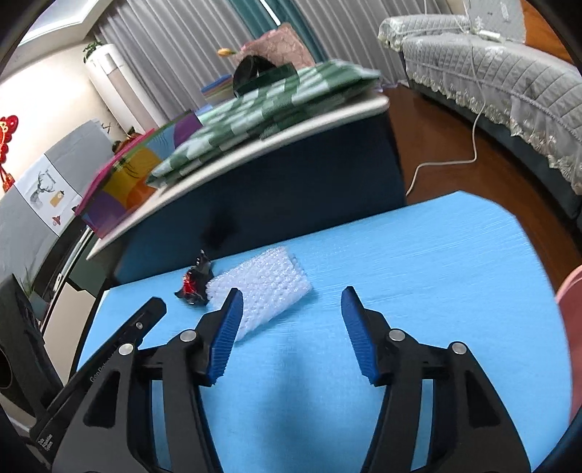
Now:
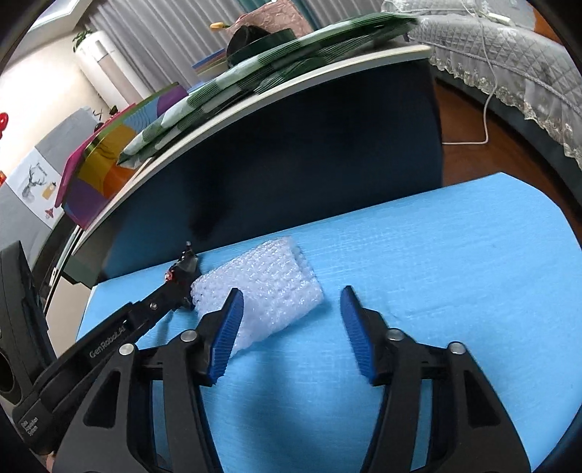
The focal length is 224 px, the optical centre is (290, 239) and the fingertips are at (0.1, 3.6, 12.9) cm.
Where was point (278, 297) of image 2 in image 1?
[279, 288]
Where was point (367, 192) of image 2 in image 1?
[347, 211]
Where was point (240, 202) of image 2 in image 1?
[248, 219]
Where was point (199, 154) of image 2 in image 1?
[217, 183]
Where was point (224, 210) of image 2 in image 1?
[233, 225]
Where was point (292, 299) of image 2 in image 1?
[289, 289]
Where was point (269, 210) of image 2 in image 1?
[270, 225]
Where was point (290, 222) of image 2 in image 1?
[286, 235]
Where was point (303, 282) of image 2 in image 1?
[297, 276]
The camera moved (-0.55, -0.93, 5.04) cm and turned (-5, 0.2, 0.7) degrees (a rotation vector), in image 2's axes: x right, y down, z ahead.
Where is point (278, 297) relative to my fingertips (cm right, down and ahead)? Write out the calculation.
In image 1: (279, 288)
Lens distortion: small
With the camera's turn undone = (279, 288) rotated by (5, -0.2, -0.7) degrees = (279, 268)
Shift in y = 268 - 297 = -29 px
Pixels from centre = 268 - 239 = 29 px
Depth = (focal length * move down - pixels from centre * move ahead) / shift = (224 * (-0.93) - 29 * 5.04) / (-29) = (-208.32 - 146.16) / (-29) = -354.48 / (-29) = 12.2 cm
Right of the camera = (x - centre x) * depth / focal length = (278 - 290) * 12.2 / 224 = -0.7 cm
Down from the camera = (y - centre y) * depth / focal length = (297 - 239) * 12.2 / 224 = 3.2 cm
From the fingertips = (right, down, depth) - fingertips = (-0.7, 3.2, 12.2) - (0.1, 3.6, 12.9) = (-0.8, -0.4, -0.7) cm
If I closed now, would that point be between the fingertips? yes
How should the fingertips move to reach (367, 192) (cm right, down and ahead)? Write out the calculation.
In image 1: (347, 211)
Lens distortion: too large to triangulate
Depth by eye ≈ 14.5 cm
Right of the camera ≈ 5.3 cm
Down from the camera ≈ -3.2 cm
From the fingertips = (right, down, depth) - fingertips = (5.3, -3.2, 14.5) - (0.1, 3.6, 12.9) = (5.2, -6.8, 1.6) cm
If I closed now, would that point be between the fingertips? no
